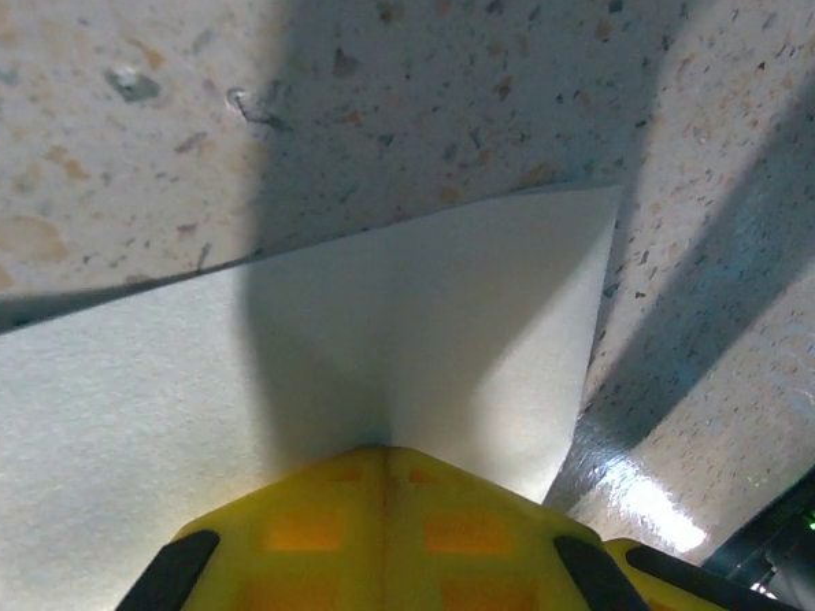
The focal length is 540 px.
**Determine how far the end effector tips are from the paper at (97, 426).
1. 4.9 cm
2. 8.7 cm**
1

